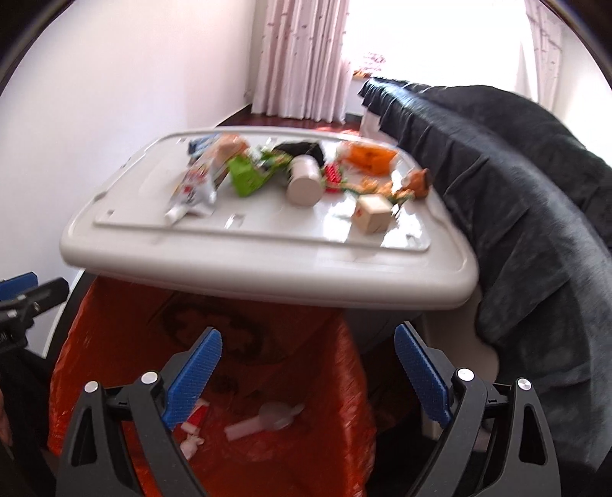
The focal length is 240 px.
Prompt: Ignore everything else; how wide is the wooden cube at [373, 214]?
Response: 4.6 cm

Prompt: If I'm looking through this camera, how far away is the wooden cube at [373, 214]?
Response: 26.0 cm

